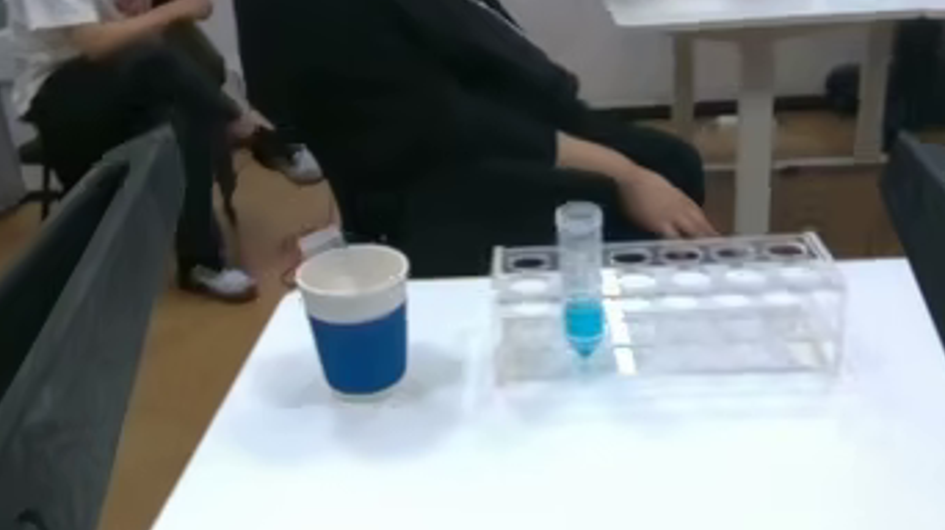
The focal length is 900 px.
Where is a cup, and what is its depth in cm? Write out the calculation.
Position in the image: (352, 277)
Edge pixels: (352, 247), (352, 396)
Span in the image = 396 - 247 = 149 px
Physical span ≈ 10.5 cm
Distance = focal length * physical span / span in the image = 900 * 10.5 / 149 = 63.4 cm
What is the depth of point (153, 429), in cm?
187.0
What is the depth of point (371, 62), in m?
1.112
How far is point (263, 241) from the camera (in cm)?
273.1
